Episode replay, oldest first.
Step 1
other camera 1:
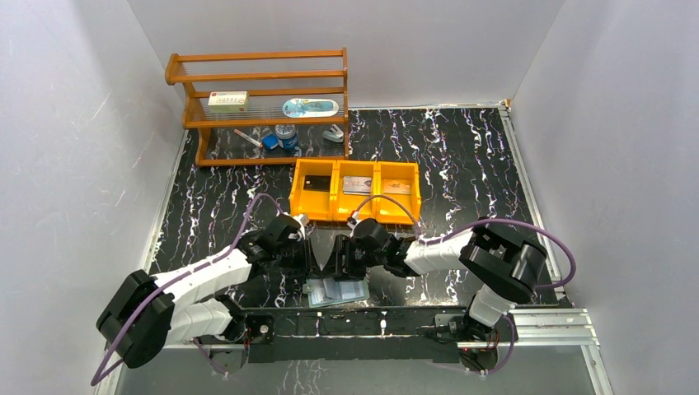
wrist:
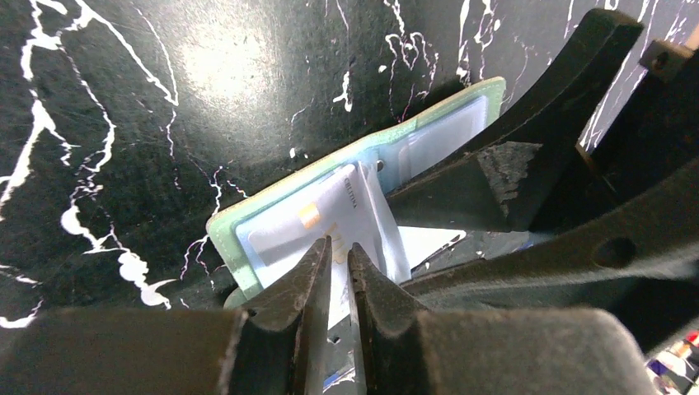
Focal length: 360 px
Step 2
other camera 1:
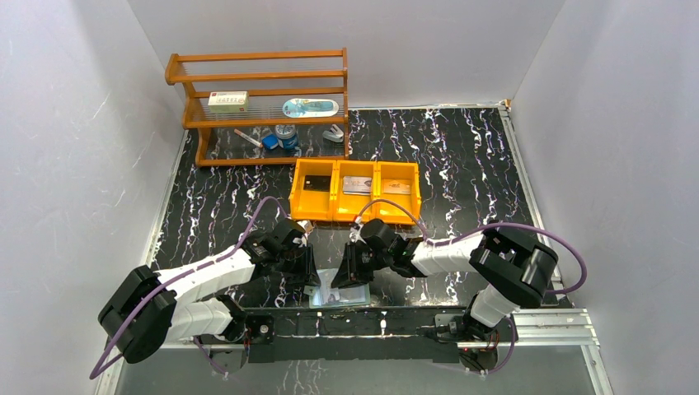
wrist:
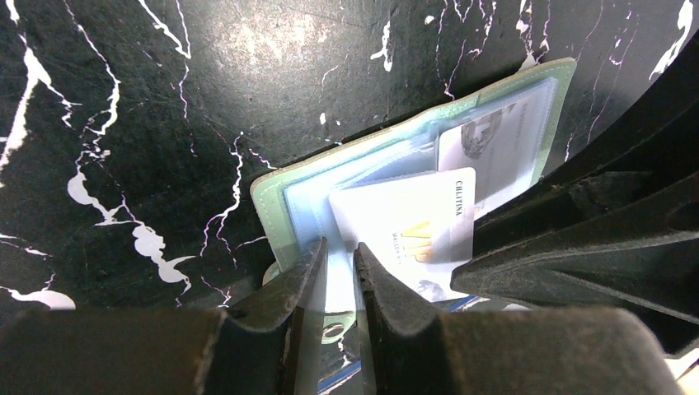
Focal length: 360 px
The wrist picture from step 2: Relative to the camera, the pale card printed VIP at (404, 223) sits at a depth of 144 mm.
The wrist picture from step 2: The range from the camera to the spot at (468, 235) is 146 mm.
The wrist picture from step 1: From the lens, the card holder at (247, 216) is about 140 mm away.
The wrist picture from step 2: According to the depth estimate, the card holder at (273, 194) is 127 mm from the camera.
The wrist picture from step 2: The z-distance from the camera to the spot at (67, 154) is 91 mm.
